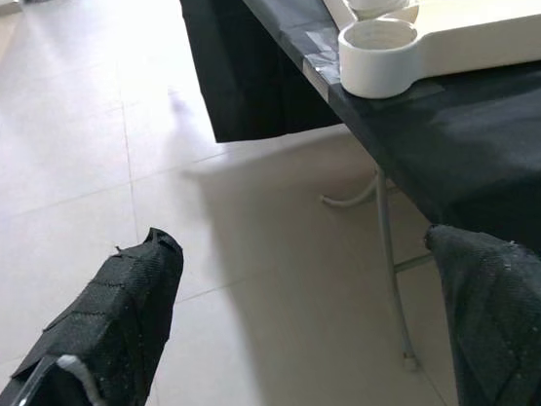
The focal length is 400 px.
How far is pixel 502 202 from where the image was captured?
231 millimetres

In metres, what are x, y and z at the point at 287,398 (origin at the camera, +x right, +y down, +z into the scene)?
(0.035, 0.406, 0.823)

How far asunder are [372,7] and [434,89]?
9.1 cm

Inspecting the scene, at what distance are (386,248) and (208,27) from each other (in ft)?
2.060

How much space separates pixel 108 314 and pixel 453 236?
0.075 meters

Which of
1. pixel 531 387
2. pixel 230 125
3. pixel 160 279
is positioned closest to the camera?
pixel 531 387

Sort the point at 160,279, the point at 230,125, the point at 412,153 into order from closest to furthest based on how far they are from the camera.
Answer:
the point at 160,279 → the point at 412,153 → the point at 230,125

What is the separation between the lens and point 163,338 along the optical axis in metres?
0.088

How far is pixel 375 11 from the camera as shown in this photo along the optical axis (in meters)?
0.340

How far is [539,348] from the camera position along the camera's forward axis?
6.2 centimetres

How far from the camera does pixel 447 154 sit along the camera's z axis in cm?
25.9

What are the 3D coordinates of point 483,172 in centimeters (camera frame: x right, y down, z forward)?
(13.0, -1.8, 24.0)

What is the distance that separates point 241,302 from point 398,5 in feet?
2.612

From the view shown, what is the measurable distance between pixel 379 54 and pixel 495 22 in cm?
9.4

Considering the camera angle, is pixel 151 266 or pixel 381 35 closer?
pixel 151 266

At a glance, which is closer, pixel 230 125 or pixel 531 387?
pixel 531 387

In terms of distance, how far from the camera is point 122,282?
7.3cm

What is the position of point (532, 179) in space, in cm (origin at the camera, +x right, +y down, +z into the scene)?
(15.4, -1.4, 23.0)

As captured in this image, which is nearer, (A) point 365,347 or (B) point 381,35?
(B) point 381,35

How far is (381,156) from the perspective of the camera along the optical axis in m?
0.284

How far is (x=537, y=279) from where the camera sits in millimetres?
68

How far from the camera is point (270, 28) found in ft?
1.442

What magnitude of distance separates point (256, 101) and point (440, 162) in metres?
0.867
